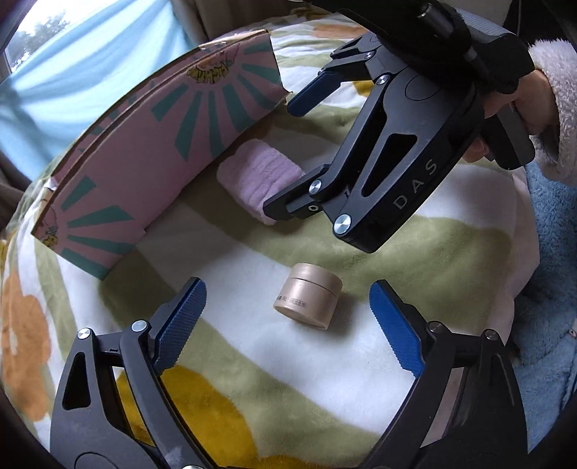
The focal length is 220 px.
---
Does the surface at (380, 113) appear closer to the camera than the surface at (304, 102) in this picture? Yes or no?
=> yes
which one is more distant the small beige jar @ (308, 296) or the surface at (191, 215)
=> the surface at (191, 215)
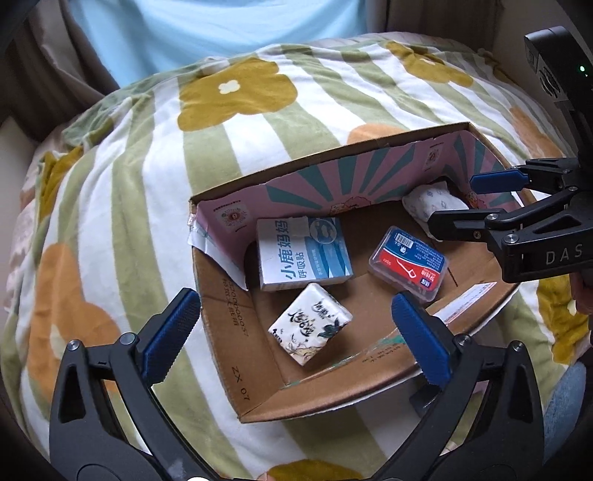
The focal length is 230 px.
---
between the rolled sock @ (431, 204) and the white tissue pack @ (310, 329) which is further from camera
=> the rolled sock
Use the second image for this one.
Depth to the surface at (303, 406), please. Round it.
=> 10 cm
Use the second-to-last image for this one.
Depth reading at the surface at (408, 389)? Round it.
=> 8 cm
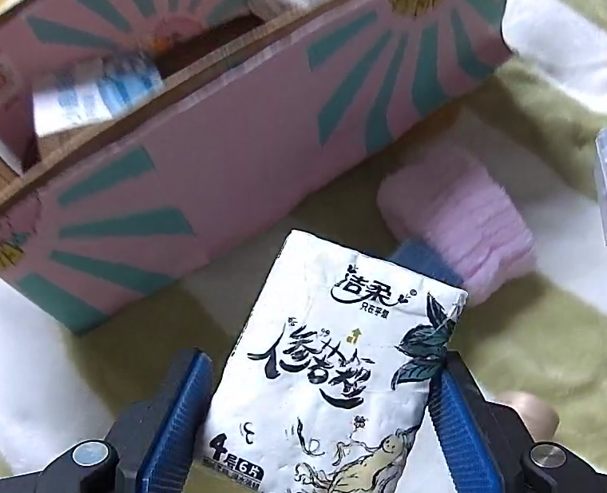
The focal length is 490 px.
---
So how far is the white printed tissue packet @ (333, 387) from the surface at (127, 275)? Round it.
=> 15 cm
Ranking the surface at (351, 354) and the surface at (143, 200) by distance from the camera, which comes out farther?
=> the surface at (143, 200)
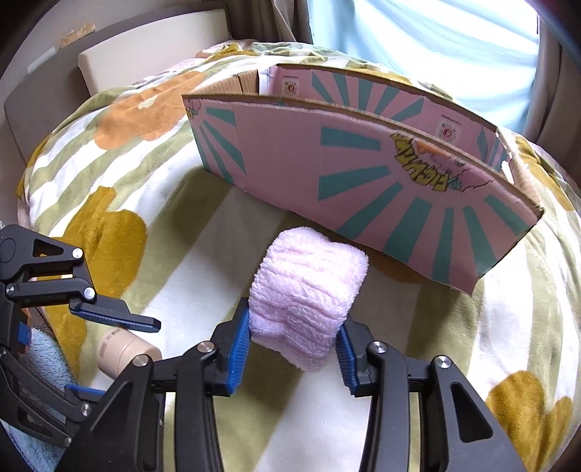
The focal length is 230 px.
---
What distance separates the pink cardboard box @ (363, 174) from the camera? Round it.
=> 14 cm
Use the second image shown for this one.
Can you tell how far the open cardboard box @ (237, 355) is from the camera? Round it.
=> 13 cm
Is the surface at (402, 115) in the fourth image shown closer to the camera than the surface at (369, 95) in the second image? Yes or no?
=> yes
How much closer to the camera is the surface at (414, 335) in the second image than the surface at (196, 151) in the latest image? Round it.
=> 20 cm
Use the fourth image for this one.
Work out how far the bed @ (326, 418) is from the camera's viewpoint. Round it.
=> 11 cm
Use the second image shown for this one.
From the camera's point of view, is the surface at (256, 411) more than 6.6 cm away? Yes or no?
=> yes
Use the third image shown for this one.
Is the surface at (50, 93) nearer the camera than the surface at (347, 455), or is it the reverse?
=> the surface at (347, 455)
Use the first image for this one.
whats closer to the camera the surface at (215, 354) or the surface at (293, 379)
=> the surface at (293, 379)
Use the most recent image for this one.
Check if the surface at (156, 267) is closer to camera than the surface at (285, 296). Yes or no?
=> no
